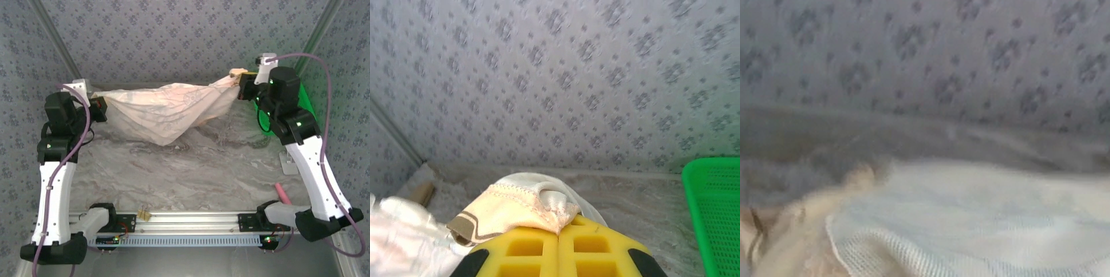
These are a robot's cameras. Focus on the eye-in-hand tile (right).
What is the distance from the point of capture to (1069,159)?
668mm

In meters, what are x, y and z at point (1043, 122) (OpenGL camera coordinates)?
(0.163, 0.022, -0.713)

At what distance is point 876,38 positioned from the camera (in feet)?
1.989

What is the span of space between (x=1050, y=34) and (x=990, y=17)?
0.076 metres

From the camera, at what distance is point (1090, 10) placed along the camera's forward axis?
58.5 centimetres

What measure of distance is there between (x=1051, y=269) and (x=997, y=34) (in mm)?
540

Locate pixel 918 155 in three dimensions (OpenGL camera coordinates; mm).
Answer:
(-6, -21, -627)

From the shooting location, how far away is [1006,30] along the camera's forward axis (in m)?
0.602

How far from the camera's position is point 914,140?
0.644 m

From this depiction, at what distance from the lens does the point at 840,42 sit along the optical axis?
0.608 metres

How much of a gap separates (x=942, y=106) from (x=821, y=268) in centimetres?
60.0

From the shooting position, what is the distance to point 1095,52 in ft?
2.063

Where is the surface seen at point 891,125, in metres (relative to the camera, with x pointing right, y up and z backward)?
(-0.039, 0.016, -0.654)

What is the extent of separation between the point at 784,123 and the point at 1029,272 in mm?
569

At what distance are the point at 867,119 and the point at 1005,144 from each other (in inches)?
6.86

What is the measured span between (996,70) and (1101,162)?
0.616 ft

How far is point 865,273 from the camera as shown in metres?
0.086

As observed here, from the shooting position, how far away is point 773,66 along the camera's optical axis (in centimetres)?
63.1
